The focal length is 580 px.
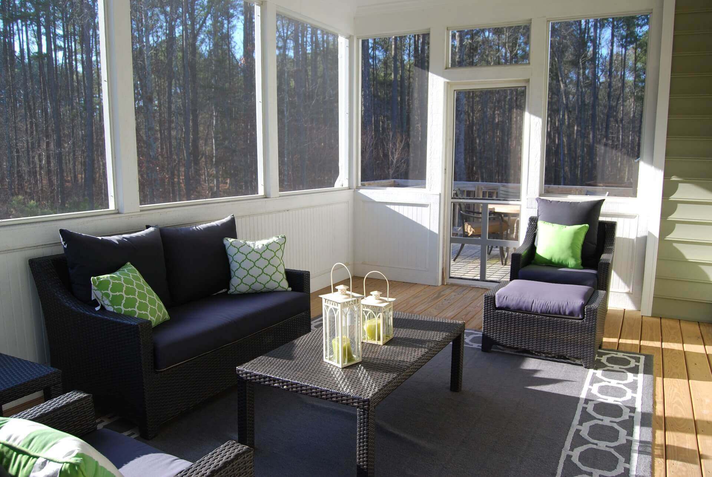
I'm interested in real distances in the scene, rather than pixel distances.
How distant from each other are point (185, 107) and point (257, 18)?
114 centimetres

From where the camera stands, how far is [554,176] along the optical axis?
535 centimetres

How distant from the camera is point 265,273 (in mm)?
3783

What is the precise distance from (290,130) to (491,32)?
6.98ft

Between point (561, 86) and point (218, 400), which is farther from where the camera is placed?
point (561, 86)

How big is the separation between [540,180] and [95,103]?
382 centimetres

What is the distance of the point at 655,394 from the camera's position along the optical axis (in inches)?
130

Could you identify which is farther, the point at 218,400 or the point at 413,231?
the point at 413,231

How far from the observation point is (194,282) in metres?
3.58

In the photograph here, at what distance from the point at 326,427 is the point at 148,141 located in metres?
2.21

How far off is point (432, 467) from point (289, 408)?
90 centimetres

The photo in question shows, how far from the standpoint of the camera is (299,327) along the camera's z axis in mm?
3793

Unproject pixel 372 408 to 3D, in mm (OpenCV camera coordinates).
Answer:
(66, 662, 2236)

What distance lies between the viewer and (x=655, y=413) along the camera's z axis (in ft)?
10.0

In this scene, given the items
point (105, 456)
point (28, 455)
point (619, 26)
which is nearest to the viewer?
point (28, 455)

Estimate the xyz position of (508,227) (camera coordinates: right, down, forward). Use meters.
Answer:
(1.50, -0.11, 5.65)

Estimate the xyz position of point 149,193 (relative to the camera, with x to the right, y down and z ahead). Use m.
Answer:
(-1.39, -0.30, 3.87)

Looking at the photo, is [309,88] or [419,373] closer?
[419,373]

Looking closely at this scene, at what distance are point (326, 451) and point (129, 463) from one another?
43.1 inches

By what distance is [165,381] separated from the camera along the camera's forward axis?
2812 millimetres

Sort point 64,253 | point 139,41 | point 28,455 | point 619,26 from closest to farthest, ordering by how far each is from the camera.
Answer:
point 28,455 → point 64,253 → point 139,41 → point 619,26

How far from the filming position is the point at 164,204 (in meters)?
3.97

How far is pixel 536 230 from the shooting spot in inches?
195
